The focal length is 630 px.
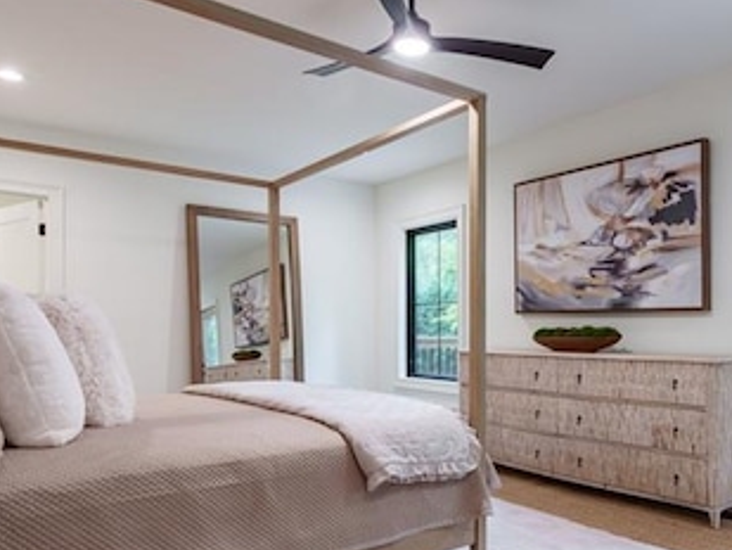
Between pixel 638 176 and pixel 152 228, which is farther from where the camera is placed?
pixel 152 228

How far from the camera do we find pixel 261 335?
5.08 meters

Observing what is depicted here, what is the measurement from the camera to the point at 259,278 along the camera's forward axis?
17.3ft

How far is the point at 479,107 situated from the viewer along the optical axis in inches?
99.6

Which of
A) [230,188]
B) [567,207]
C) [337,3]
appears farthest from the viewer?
[230,188]

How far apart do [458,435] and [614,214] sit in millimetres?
2324

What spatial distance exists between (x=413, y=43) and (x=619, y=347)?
7.91ft

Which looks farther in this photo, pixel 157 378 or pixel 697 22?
pixel 157 378

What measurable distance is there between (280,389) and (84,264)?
94.1 inches

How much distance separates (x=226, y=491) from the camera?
175 centimetres

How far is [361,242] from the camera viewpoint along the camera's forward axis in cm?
613

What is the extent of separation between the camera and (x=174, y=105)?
4.23 m

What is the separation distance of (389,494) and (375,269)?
4186 millimetres

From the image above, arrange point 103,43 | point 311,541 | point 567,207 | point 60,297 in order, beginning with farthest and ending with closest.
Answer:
1. point 567,207
2. point 103,43
3. point 60,297
4. point 311,541

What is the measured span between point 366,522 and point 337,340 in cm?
389

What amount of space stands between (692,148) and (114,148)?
394 centimetres

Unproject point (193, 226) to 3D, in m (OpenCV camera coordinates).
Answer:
(-1.28, -0.34, 5.10)

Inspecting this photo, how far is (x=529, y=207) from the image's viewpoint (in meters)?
4.58

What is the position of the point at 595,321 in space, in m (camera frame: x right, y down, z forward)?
(1.55, 0.32, 4.05)

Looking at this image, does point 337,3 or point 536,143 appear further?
point 536,143

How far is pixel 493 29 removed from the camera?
3.03 meters

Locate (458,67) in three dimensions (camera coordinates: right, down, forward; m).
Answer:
(0.53, -1.11, 3.52)

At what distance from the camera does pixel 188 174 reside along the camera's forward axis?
155 inches
